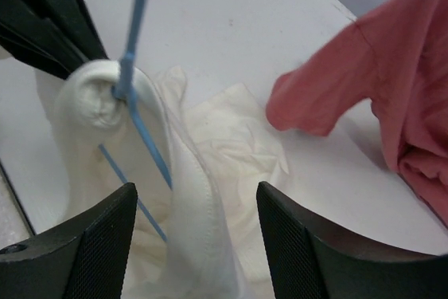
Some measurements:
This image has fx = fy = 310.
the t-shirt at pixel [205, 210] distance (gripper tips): 1.5 cm
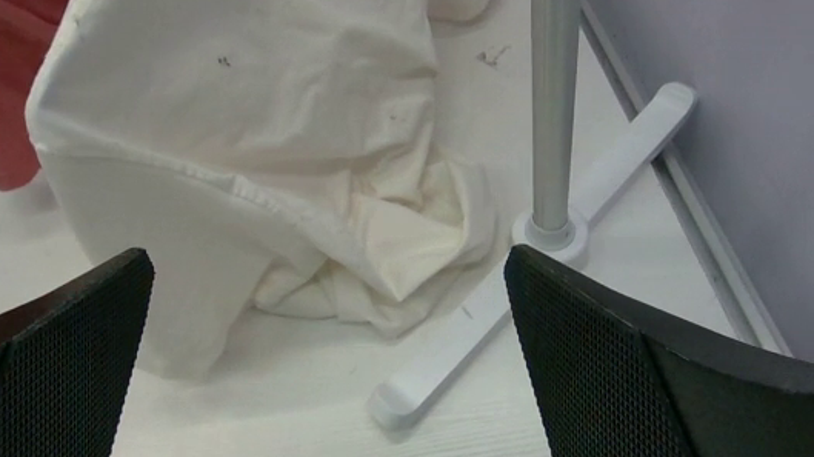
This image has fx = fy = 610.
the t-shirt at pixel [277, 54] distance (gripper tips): 26.5 cm
